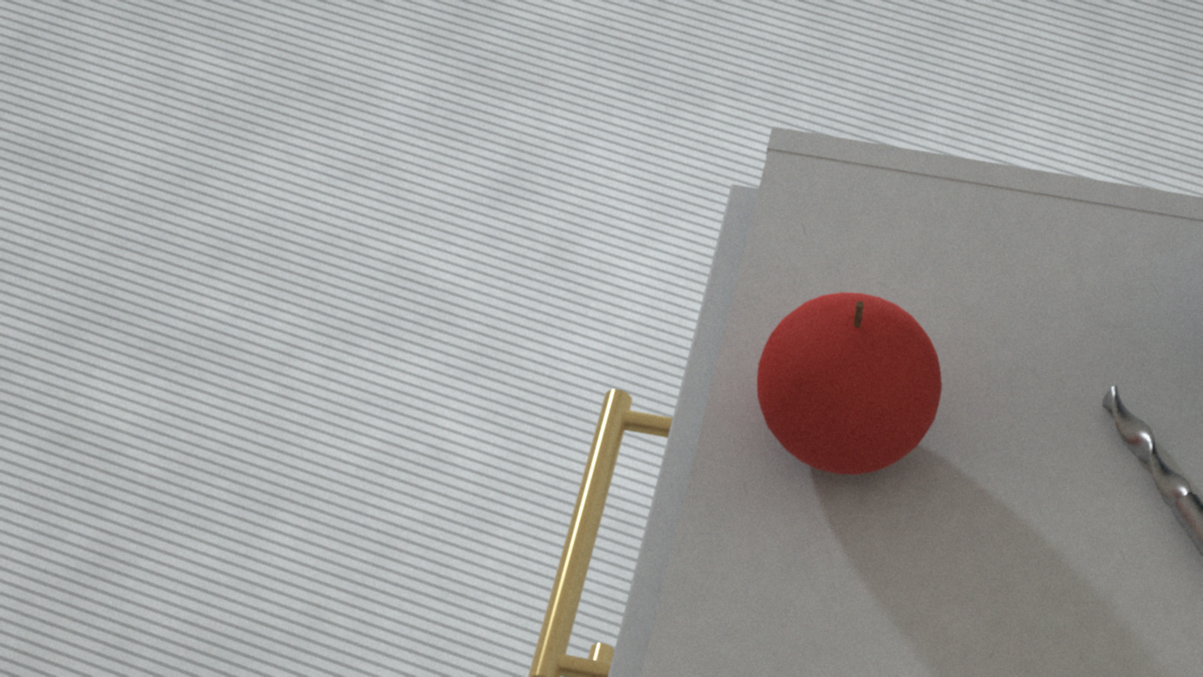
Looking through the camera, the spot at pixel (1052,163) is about 215 centimeters away.
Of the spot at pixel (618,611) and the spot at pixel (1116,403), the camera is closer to the spot at pixel (1116,403).
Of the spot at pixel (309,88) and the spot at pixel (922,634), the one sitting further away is the spot at pixel (309,88).
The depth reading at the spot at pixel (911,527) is 108 centimeters.
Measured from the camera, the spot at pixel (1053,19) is 225 centimeters away.
